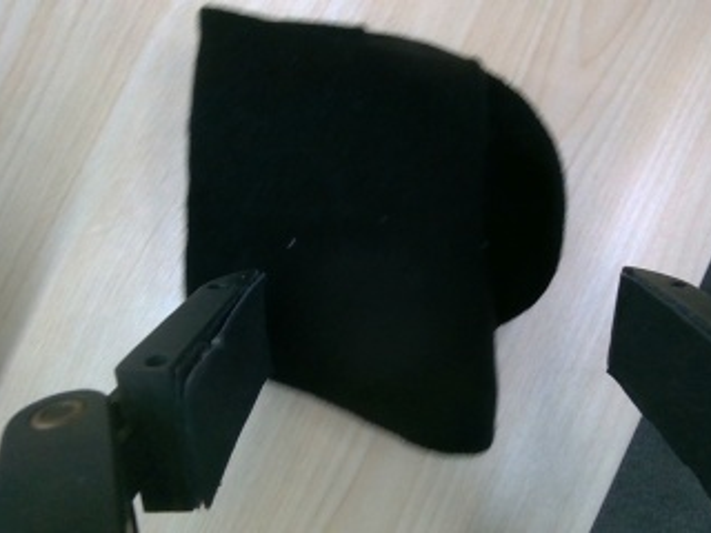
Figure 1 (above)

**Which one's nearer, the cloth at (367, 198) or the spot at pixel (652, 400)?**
spot at pixel (652, 400)

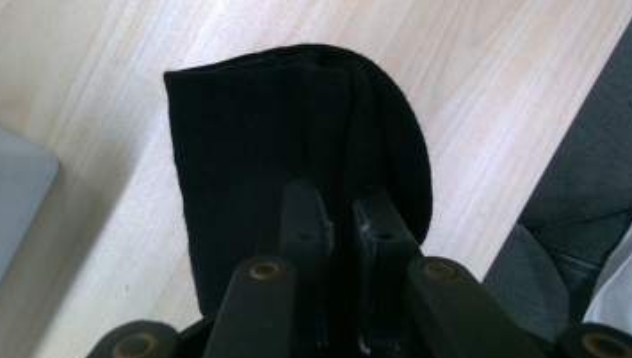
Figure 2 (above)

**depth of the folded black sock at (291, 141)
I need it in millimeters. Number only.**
118

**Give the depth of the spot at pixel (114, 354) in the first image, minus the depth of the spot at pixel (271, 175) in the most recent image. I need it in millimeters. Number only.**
22

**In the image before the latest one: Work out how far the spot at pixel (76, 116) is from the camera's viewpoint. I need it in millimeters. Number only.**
141

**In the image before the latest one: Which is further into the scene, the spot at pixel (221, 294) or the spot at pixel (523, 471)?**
spot at pixel (523, 471)

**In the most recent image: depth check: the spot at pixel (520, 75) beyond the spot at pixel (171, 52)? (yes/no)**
Yes.

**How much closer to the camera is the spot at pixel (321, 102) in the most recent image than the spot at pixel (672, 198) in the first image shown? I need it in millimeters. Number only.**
42

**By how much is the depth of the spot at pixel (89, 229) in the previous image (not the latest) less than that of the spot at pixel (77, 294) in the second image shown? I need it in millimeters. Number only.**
33

